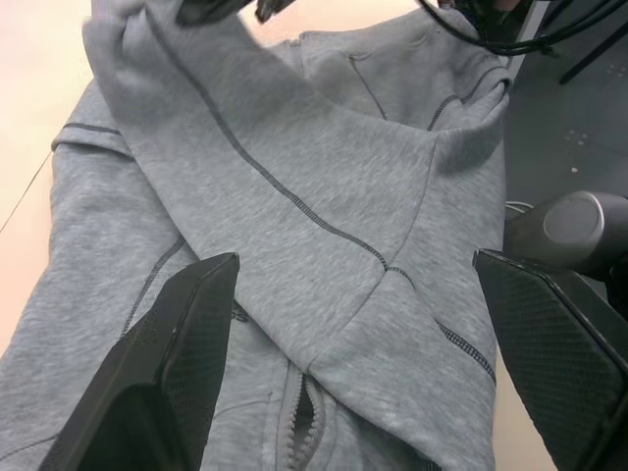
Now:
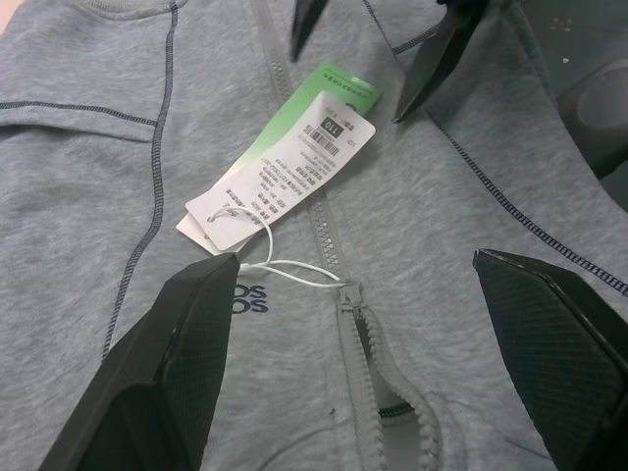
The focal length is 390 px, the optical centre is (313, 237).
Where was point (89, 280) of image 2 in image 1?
[124, 271]
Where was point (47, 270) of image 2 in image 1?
[96, 257]
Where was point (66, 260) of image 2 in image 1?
[111, 252]
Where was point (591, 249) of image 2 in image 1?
hidden
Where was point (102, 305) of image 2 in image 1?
[129, 291]
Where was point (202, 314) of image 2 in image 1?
on the gripper
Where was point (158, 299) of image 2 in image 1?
on the gripper
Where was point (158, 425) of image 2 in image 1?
on the gripper
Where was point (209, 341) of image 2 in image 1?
on the gripper
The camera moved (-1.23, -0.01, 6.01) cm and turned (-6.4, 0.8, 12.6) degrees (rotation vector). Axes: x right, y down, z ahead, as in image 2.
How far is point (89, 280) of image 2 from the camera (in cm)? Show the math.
Match in image 1: (124, 271)
Lens distortion: small
Without the rotation = (124, 271) rotated by (6.4, -0.8, -12.6) degrees = (126, 269)
Shift in x = 126 - 89 = 37 px
Pixels from centre = 126 - 313 = -187 px
Depth = (focal length × move right - pixels from centre × move ahead) / shift = (390 × (-1.23) - (-187) × 6.01) / 37 = (-479.7 - (-1123.87)) / 37 = 644.17 / 37 = 17.4 cm
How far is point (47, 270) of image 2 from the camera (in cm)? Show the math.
Match in image 1: (96, 257)
Lens distortion: small
Without the rotation = (96, 257) rotated by (6.4, -0.8, -12.6) degrees = (95, 261)
Shift in x = 95 - 47 = 48 px
Pixels from centre = 95 - 313 = -218 px
Depth = (focal length × move right - pixels from centre × move ahead) / shift = (390 × (-1.23) - (-218) × 6.01) / 48 = (-479.7 - (-1310.18)) / 48 = 830.48 / 48 = 17.3 cm
